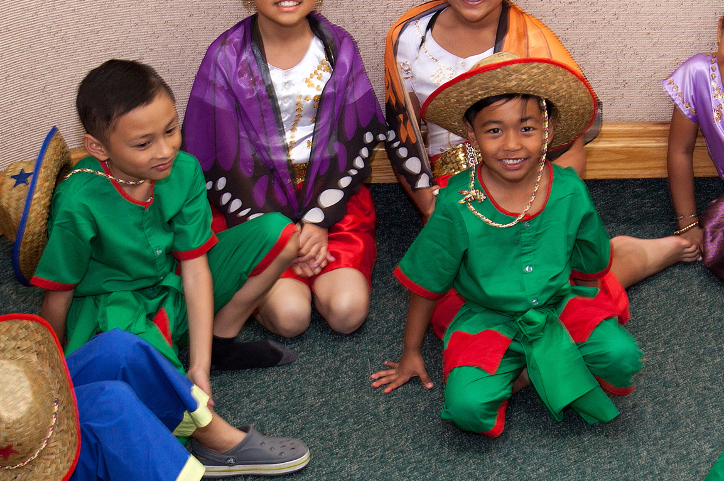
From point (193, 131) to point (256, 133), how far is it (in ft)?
0.48

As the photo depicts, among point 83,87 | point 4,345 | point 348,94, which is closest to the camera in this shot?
point 4,345

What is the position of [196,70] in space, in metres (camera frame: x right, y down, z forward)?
(-0.44, -0.45, 3.01)

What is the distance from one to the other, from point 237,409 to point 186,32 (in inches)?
40.9

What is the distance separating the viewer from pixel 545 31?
2774mm

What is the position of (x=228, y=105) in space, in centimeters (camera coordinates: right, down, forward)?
(-31, -32, 265)

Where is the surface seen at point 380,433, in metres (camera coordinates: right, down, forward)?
(0.04, 0.41, 2.34)

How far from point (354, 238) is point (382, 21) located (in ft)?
1.98

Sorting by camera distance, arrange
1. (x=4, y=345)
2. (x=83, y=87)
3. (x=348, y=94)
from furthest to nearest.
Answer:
(x=348, y=94) > (x=83, y=87) > (x=4, y=345)

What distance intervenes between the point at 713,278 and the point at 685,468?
0.69 m

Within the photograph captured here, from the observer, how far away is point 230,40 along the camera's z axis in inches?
105

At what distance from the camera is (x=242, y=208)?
2.69 m

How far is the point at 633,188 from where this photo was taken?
10.1 ft

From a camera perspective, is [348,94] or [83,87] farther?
[348,94]

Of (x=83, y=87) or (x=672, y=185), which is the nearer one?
(x=83, y=87)

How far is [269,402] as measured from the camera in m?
2.45

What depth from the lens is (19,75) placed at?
2.87 m

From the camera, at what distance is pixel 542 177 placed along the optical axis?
2.31 metres

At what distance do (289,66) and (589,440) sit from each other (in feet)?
3.66

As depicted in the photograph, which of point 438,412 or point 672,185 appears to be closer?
point 438,412

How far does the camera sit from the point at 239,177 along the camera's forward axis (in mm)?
2682

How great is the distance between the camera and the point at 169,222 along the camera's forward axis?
7.97ft

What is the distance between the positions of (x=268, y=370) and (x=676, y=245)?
107 cm
